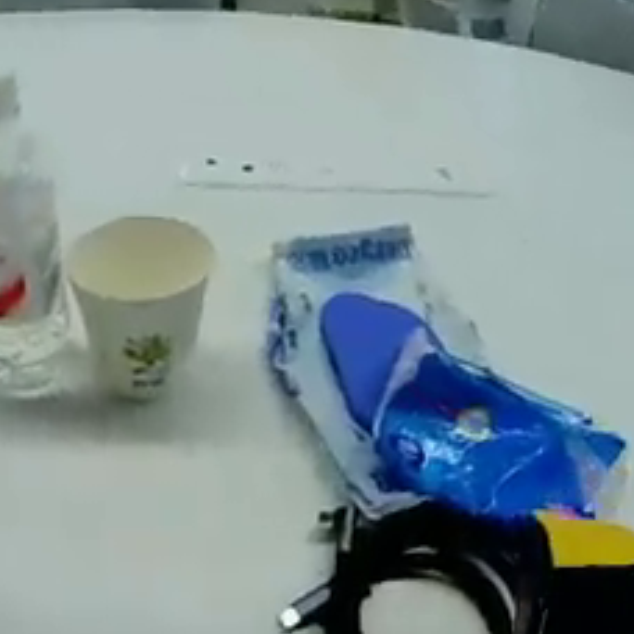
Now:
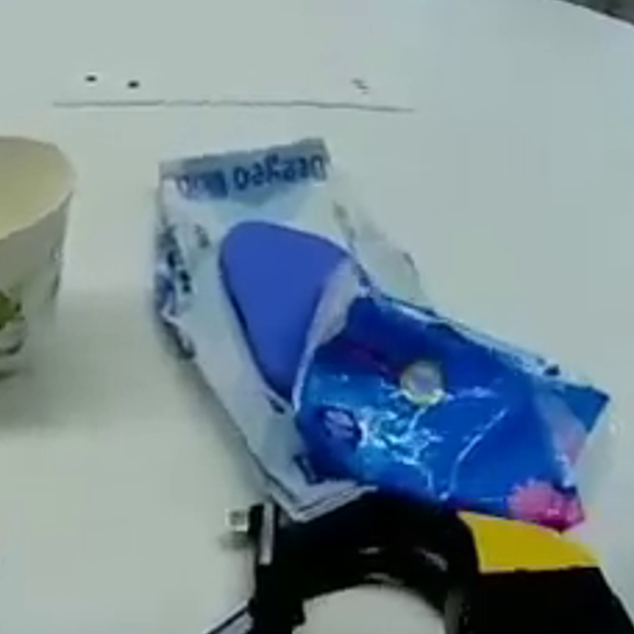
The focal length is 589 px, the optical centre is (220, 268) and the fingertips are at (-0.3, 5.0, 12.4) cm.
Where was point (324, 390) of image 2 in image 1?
[398, 424]
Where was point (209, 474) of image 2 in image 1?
[304, 483]
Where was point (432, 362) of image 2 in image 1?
[484, 408]
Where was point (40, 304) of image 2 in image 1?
[182, 349]
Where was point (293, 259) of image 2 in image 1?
[379, 324]
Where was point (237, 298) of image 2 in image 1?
[333, 352]
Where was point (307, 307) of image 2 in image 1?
[388, 361]
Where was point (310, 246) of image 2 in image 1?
[393, 313]
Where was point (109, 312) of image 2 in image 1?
[231, 358]
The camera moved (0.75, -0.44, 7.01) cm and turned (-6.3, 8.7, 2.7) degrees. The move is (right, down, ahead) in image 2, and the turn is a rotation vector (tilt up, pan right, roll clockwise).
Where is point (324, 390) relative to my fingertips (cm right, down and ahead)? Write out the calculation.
Same point in image 1: (398, 424)
Lens distortion: too large to triangulate
Estimated depth ≈ 21.1 cm
Right of the camera = (x - centre x) × depth / focal length = (324 - 220) × 21.1 / 589 = 3.7 cm
Down from the camera = (y - centre y) × depth / focal length = (390 - 268) × 21.1 / 589 = 4.4 cm
Offset = (right, down, depth) - fingertips = (3.7, 4.4, 21.1) - (-0.3, 5.0, 12.4) = (4.0, -0.6, 8.7) cm
Between the fingers? no
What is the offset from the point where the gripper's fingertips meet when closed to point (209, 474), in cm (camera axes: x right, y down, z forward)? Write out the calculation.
Same point in image 1: (304, 483)
Lens distortion: too large to triangulate
Estimated depth ≈ 21.9 cm
Right of the camera ≈ -0.4 cm
Down from the camera ≈ 8.0 cm
Offset = (right, down, depth) - fingertips = (-0.4, 8.0, 21.9) - (-0.3, 5.0, 12.4) = (-0.1, 3.0, 9.5) cm
Between the fingers? no
